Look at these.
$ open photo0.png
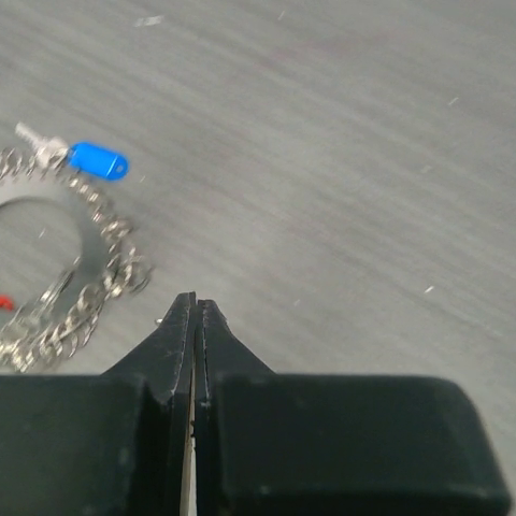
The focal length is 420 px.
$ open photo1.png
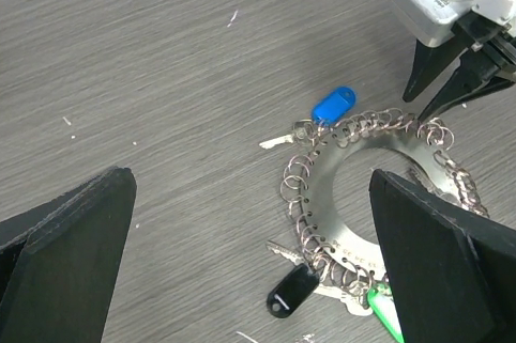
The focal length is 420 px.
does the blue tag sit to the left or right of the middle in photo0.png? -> Left.
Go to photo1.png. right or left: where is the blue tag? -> Right.
